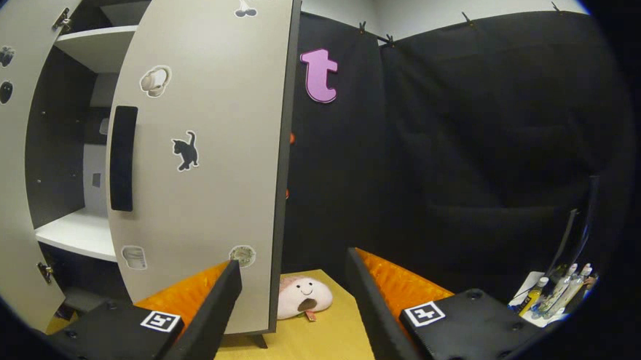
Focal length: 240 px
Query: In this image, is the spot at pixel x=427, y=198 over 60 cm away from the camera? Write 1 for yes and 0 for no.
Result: 1
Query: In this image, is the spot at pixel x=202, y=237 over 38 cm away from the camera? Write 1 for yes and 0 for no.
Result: 0
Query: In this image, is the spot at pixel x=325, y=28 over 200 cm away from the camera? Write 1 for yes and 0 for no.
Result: 0
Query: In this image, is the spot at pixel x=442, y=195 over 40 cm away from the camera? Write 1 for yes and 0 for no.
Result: 1
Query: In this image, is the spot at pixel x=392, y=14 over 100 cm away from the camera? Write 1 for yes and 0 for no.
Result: 1
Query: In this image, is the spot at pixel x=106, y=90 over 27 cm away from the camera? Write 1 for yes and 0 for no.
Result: 1
